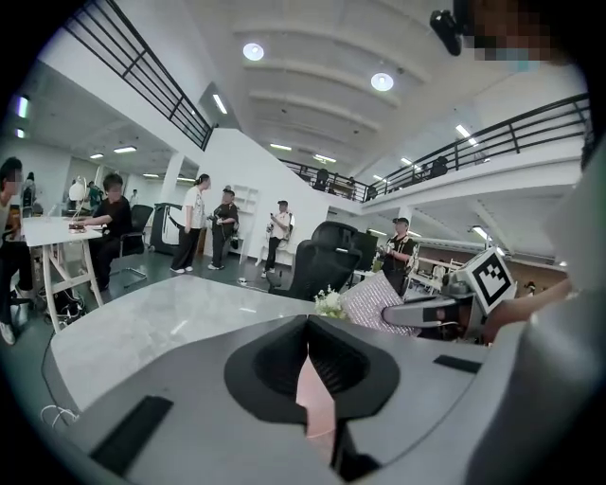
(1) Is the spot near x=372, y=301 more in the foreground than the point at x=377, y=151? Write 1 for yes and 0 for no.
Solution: 1
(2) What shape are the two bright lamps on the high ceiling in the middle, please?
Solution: They look round.
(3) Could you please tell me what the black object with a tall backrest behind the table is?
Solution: An office chair.
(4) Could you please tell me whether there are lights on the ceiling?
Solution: Yes, there are several lights on the ceiling.
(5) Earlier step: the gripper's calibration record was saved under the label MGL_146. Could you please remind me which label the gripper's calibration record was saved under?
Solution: The calibration record was saved under the label MGL_146.
